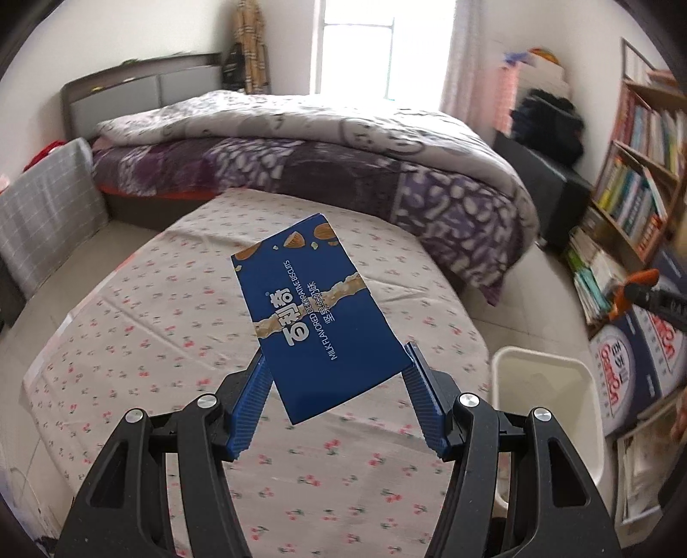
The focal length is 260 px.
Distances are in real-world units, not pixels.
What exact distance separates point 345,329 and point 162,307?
33.5cm

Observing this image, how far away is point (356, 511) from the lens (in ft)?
0.560

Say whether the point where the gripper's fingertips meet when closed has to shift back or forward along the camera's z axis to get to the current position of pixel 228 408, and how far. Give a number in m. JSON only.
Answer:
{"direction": "back", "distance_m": 0.059}

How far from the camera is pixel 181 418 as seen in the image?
0.061m

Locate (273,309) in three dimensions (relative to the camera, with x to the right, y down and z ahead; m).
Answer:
(-0.027, 0.010, 0.108)

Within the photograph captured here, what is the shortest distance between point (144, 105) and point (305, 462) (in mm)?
2083

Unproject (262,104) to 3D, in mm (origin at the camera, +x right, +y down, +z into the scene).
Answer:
(-464, -1103, 1306)

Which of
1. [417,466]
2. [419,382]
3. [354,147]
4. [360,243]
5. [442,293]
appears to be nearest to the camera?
[419,382]

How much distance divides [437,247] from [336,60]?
8.158 feet

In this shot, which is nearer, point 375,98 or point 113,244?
point 113,244

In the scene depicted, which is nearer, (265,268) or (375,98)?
(265,268)

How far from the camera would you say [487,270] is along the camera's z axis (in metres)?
0.479

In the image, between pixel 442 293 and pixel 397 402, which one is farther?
pixel 442 293

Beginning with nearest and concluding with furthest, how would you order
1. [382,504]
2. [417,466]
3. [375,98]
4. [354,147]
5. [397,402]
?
[382,504], [417,466], [397,402], [354,147], [375,98]

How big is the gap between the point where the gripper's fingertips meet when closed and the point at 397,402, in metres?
0.164

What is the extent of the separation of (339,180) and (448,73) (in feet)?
6.769

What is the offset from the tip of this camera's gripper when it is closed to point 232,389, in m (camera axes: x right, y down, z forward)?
(-0.036, 0.001, -0.050)

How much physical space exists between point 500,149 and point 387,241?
1941 millimetres

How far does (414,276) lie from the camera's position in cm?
39.4

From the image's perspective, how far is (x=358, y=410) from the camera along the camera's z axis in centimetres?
24.7

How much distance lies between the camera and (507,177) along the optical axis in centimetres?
47.6

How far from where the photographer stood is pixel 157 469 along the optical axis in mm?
49

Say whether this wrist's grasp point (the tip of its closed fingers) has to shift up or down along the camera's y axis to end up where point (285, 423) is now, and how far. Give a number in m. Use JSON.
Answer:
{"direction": "down", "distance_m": 0.102}

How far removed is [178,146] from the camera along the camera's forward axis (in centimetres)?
67.2

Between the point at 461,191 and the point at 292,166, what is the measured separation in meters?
0.370

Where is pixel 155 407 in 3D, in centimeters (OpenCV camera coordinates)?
(-20.3, 13.7, 21.9)

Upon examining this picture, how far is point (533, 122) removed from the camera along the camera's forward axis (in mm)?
1045
